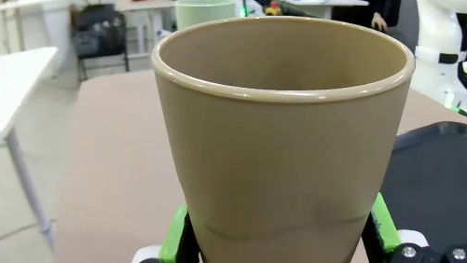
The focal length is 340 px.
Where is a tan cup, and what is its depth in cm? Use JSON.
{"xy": [282, 108], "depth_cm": 6.7}
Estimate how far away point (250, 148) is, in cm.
7.1
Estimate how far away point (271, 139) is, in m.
0.069
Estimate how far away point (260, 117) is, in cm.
6.8
